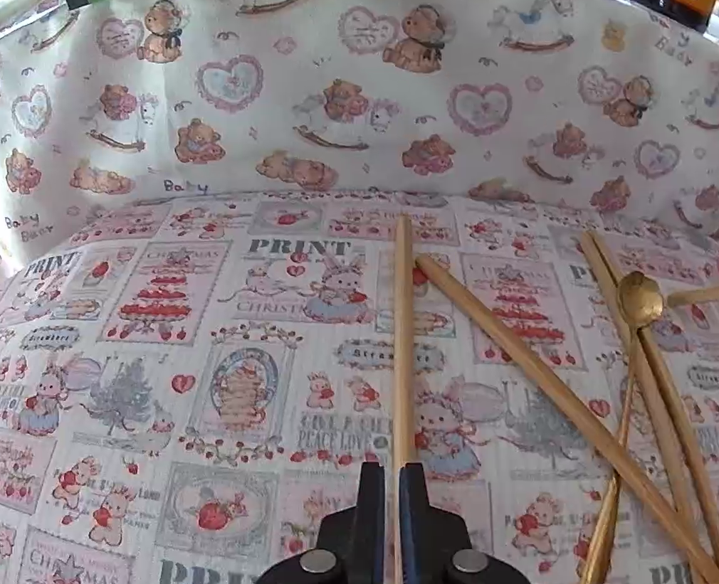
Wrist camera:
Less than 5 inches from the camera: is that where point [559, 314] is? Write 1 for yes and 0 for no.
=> 0
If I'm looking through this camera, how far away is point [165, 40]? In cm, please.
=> About 18.8 centimeters.
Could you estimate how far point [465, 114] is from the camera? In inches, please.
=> About 8.8 inches.
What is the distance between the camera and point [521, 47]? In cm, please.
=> About 19.5 centimeters.
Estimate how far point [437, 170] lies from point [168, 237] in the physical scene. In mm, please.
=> About 163 millimeters.
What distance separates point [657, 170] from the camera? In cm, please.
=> About 24.2 centimeters.
